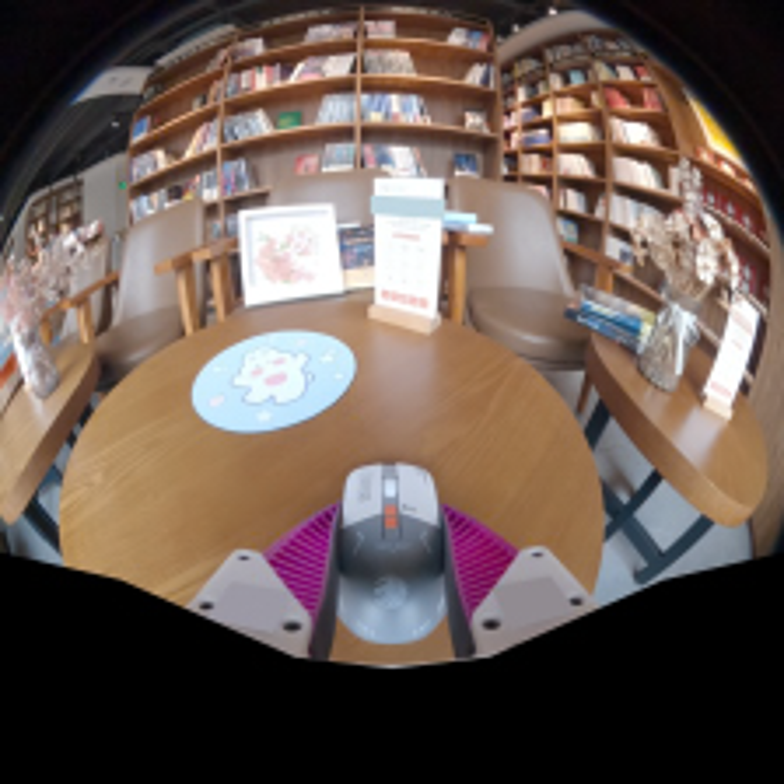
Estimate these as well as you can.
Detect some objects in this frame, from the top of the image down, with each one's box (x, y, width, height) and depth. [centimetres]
- book: [322, 144, 32, 28]; 136.9 cm
- book: [294, 154, 28, 21]; 152.4 cm
- book: [455, 154, 25, 24]; 152.1 cm
- brown leather chair: [266, 168, 122, 56]; 88.8 cm
- brown leather chair: [448, 178, 140, 193]; 97.3 cm
- white sign stand: [368, 178, 76, 158]; 35.4 cm
- white framed picture: [238, 203, 105, 101]; 76.5 cm
- book: [336, 224, 38, 66]; 85.3 cm
- round blue mouse pad: [192, 332, 165, 102]; 32.3 cm

